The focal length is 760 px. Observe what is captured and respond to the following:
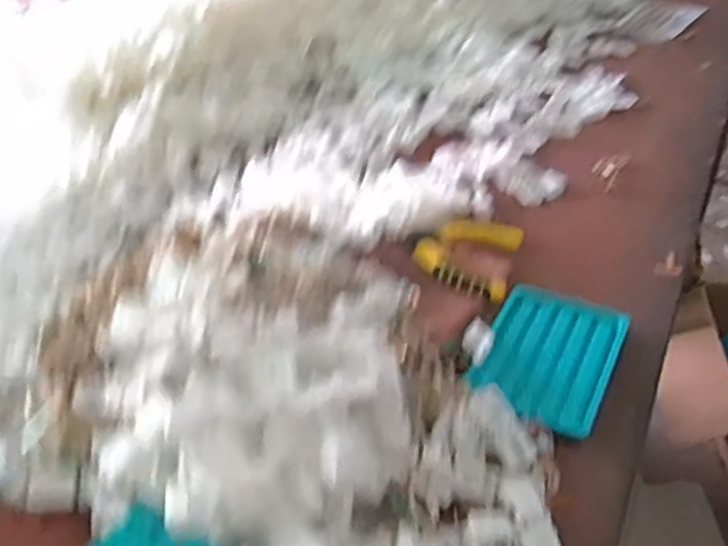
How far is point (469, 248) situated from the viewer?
671 millimetres

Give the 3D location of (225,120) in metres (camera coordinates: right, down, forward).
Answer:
(-0.161, -0.178, 0.897)

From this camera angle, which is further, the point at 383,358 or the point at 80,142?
the point at 80,142

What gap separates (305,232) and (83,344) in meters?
0.197

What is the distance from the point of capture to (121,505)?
0.450m

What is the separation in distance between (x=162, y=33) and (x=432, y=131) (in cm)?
35.2

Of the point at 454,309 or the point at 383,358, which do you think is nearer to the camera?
the point at 383,358

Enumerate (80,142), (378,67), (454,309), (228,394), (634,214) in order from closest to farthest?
(228,394)
(454,309)
(634,214)
(80,142)
(378,67)

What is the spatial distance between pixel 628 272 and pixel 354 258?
0.812ft

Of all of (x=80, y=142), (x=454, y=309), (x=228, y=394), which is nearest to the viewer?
(x=228, y=394)

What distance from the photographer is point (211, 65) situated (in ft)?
3.090

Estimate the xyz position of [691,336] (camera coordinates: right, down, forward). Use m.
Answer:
(0.600, 0.116, 1.356)

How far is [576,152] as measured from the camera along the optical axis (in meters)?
0.834

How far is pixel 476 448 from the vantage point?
1.589ft

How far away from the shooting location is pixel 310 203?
67.7 cm

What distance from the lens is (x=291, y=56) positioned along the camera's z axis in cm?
100.5

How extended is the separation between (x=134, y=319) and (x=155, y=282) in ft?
0.105

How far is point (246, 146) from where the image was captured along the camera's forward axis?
854 mm

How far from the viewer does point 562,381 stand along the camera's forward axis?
0.538 meters

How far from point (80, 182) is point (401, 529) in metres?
0.510

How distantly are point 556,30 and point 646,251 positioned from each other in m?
0.566

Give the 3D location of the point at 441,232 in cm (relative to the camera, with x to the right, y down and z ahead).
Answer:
(7.0, -3.7, 67.7)

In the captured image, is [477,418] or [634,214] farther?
[634,214]
